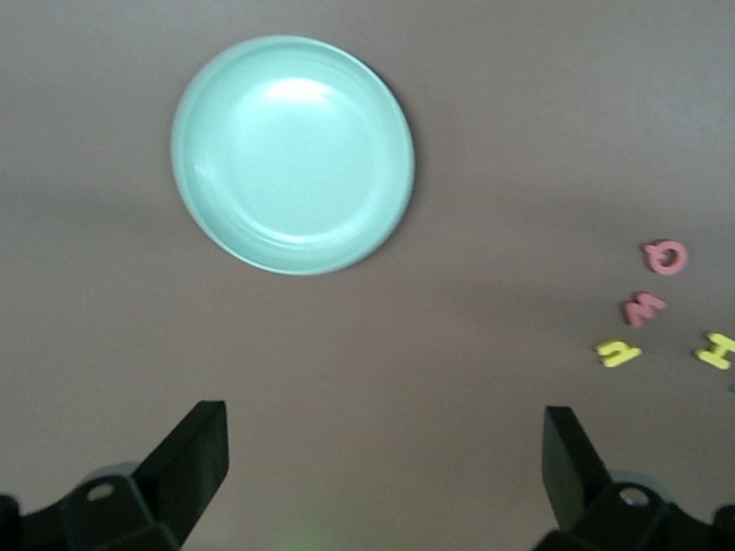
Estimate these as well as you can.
The green plate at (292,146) within 60 cm of the fingers' ends?
Yes
